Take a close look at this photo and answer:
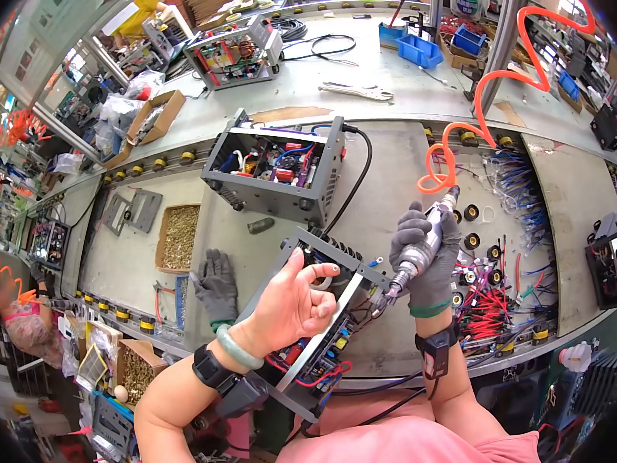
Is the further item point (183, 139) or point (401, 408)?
point (183, 139)

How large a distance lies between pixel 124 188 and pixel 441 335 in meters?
1.165

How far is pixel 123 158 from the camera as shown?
0.756 m

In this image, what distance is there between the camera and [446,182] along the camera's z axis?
1.205ft

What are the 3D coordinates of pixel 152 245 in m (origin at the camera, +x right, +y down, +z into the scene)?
(-0.530, 0.050, 0.675)

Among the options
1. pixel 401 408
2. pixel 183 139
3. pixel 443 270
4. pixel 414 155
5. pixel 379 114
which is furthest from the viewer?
pixel 183 139

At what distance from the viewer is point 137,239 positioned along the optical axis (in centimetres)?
70.1

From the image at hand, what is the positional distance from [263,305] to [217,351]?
8.1 cm

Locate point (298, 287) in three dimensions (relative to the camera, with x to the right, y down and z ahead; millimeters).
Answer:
(-12, 69, 288)

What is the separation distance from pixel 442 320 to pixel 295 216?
0.358m

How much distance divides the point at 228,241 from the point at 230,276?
88 mm

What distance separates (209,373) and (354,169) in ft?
1.627

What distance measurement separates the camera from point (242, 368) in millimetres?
235

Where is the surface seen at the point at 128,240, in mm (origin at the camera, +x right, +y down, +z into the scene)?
(-684, 41, 710)

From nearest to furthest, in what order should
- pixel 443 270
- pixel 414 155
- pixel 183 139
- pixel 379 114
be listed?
pixel 443 270
pixel 414 155
pixel 379 114
pixel 183 139

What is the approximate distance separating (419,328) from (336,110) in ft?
1.855

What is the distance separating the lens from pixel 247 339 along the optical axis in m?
0.242

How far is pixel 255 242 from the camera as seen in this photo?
1.716 ft

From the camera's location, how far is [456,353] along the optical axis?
0.845ft

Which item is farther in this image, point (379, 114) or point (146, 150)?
point (146, 150)

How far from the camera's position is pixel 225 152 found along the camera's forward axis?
0.455 m

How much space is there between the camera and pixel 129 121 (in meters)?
0.709
